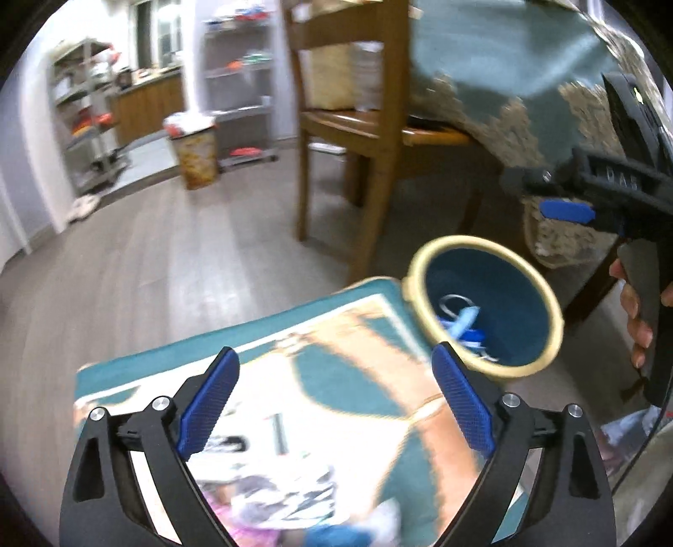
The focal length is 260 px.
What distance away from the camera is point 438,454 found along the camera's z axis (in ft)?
0.684

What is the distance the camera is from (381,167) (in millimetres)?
392

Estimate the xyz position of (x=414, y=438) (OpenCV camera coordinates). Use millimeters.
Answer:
(80, 168, 223)

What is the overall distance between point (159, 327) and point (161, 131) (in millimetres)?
2972

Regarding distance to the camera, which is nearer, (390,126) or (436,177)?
(390,126)

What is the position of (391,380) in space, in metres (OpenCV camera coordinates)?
(0.060, 0.116, 0.271)

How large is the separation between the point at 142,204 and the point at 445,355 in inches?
58.06

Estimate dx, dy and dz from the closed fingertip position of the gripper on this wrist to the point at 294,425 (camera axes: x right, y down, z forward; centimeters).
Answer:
(-4.4, 11.9, 10.5)

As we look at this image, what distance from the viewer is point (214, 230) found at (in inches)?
33.79

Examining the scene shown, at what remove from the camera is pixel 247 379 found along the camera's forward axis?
0.874ft

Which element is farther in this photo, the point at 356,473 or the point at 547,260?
the point at 547,260

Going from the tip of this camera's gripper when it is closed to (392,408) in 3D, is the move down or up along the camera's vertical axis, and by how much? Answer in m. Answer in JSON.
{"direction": "down", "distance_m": 0.106}

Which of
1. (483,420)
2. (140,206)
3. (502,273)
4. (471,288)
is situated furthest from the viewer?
(140,206)

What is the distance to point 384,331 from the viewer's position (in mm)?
314

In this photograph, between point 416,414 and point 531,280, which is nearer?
point 416,414

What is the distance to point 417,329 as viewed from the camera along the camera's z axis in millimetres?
314

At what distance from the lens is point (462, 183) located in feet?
4.048

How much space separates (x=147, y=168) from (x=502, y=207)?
2367 millimetres

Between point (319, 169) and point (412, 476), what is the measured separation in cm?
128.8

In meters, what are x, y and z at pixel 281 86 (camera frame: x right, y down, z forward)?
(-0.333, -1.128, 1.194)

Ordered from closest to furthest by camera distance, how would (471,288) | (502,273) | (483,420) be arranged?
(483,420)
(502,273)
(471,288)

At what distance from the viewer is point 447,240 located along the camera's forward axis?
0.402 meters

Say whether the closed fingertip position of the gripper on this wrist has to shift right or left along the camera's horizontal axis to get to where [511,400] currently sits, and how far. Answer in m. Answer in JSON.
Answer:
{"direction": "right", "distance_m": 0.059}

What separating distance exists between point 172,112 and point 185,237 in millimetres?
2600

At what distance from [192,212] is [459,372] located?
3.716 feet

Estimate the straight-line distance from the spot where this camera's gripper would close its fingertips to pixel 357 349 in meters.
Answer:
0.177

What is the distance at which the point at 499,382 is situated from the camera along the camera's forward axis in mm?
243
